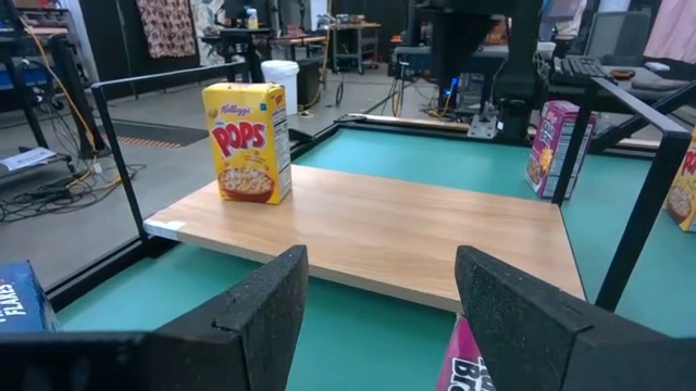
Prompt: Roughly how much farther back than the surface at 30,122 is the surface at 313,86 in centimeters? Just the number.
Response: 136

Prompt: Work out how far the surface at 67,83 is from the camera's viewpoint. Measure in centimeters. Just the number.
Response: 260

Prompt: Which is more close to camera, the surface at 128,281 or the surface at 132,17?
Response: surface at 128,281

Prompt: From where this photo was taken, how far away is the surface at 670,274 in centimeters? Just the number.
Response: 34

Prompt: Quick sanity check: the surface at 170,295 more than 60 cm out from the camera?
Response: No

